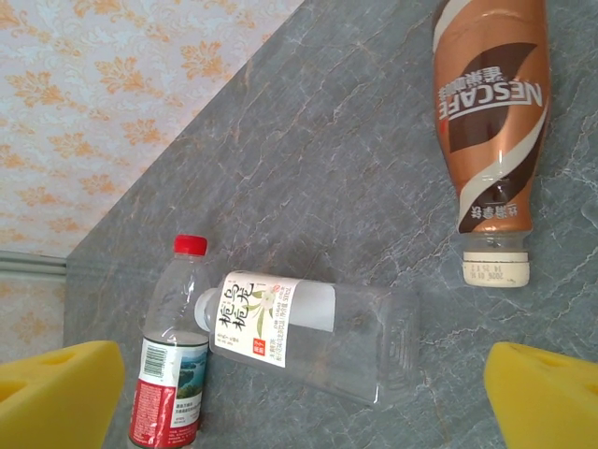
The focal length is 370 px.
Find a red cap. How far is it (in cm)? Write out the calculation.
Position in the image: (193, 245)
Edge pixels: (174, 243), (205, 246)
Size in pixels = sqrt((205 - 174)^2 + (246 - 243)^2) = 31 px
True size ≈ 3.1 cm
Depth = focal length * true size / size in pixels = 370 * 3.1 / 31 = 37.0 cm
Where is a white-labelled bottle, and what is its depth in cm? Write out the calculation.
Position in the image: (346, 340)
Edge pixels: (302, 382), (313, 281)
Size in pixels = sqrt((313 - 302)^2 + (382 - 281)^2) = 102 px
True size ≈ 6.4 cm
Depth = focal length * true size / size in pixels = 370 * 6.4 / 102 = 23.2 cm
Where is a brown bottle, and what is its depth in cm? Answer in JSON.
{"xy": [491, 42], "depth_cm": 18.1}
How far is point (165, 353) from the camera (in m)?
0.327
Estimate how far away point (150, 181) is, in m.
0.533
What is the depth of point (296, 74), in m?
0.368
